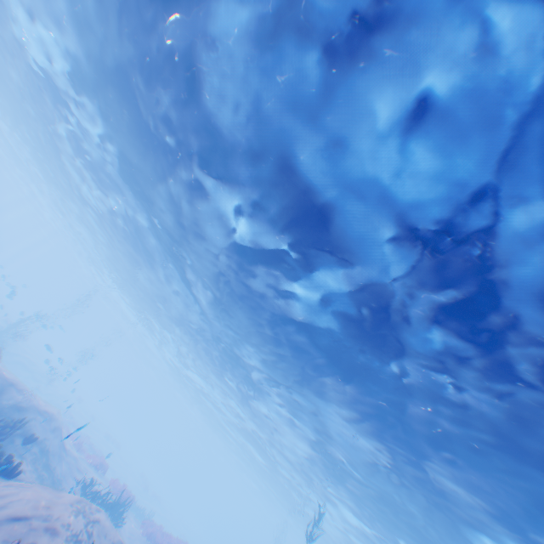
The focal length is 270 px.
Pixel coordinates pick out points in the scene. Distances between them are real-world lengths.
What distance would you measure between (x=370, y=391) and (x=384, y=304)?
533 centimetres

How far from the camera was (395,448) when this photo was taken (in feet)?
43.6

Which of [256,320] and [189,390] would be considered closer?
[256,320]

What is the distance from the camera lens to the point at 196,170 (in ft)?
40.0

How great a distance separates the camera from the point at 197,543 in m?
46.2

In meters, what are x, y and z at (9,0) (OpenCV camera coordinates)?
(-15.06, -15.59, 15.62)

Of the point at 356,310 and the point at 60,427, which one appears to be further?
the point at 60,427

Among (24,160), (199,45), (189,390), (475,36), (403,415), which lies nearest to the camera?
(475,36)

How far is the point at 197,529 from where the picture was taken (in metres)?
59.2

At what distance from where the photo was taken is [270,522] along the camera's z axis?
77125mm

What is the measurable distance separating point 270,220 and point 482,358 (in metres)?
8.07

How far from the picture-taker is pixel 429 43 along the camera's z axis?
202 inches

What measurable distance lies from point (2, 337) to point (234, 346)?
2774 centimetres

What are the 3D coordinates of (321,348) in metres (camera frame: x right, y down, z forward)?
(2.38, 3.64, 13.00)

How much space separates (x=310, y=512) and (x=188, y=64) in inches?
1807

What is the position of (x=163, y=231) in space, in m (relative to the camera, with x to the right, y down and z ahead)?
(-7.32, -2.73, 18.38)

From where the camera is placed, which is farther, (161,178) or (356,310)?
(161,178)

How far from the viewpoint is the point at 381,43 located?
5602 mm

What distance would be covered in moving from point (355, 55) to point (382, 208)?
355 centimetres

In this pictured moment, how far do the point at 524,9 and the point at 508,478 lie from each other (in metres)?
13.1

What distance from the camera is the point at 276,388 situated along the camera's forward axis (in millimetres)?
19719

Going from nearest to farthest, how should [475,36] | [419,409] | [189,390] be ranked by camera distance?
[475,36] → [419,409] → [189,390]

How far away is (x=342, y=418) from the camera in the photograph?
15.4 m
